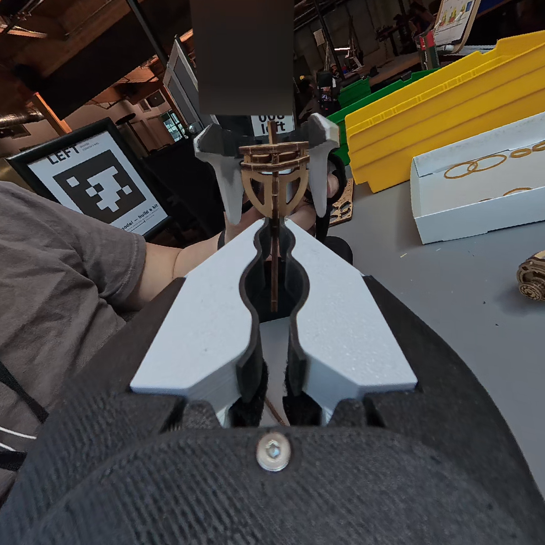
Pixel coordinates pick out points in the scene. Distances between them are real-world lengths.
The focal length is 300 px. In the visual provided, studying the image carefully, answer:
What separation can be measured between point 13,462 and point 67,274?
17.0 centimetres

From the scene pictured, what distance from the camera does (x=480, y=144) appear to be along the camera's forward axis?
0.373 meters

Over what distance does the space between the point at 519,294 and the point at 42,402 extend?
399 millimetres

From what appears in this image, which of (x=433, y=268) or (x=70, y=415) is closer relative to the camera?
(x=70, y=415)

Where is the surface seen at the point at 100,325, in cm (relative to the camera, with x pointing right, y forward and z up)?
(-19.7, 35.4, -5.7)

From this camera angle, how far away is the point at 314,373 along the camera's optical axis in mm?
72

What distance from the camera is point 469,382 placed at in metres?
0.066

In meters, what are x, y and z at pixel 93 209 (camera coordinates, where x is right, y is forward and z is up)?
(-0.436, 0.721, 0.161)

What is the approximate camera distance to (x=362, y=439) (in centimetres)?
5.4

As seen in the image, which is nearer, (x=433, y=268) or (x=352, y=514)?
(x=352, y=514)

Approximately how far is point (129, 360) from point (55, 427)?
1.7cm

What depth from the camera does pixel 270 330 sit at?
1.042 ft

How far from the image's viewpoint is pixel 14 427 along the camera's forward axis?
258 mm

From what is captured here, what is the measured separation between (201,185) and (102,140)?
61.1cm

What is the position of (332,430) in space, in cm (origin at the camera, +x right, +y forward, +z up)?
(1.1, 5.6, -2.8)

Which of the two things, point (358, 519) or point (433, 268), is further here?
point (433, 268)

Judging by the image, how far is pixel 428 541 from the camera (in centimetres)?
4.4

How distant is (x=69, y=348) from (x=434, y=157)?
19.83 inches

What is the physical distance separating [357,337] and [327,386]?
0.015 meters

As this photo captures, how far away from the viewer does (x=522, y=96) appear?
346 millimetres

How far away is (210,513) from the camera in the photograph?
4.7cm
